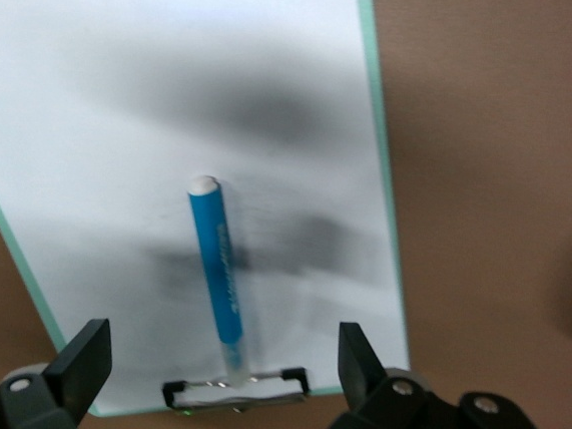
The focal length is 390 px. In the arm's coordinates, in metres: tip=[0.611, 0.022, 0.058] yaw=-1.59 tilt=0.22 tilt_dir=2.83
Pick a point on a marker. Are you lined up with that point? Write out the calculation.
Marker: pixel (216, 269)
Going straight down, the gripper lands at: (240, 260)
Offset right in the image: about -0.012 m
Offset up in the image: about 0.002 m
Image right, in the arm's axes = (cos(yaw), sin(yaw)) = (cos(-1.59), sin(-1.59)) = (-0.019, -1.000)
Image up, in the arm's axes = (-sin(yaw), cos(yaw)) = (1.000, -0.019)
Move = offset right * image right + offset up * image up = -0.012 * (-0.019, -1.000) + 0.002 * (1.000, -0.019) = (0.002, 0.012) m
Goal = tip + move = (0.611, 0.022) + (0.002, 0.012) = (0.613, 0.034) m
Distance to move = sqrt(0.002^2 + 0.012^2) = 0.012 m
Lined up (within 0.02 m)? 0.012 < 0.02, so yes
